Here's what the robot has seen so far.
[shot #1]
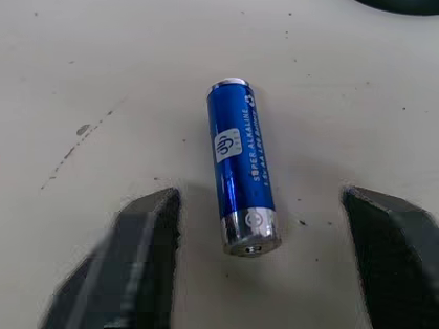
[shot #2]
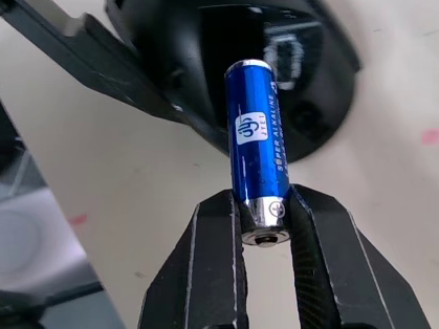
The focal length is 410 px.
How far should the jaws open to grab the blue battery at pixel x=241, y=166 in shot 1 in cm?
Roughly 1.3 centimetres
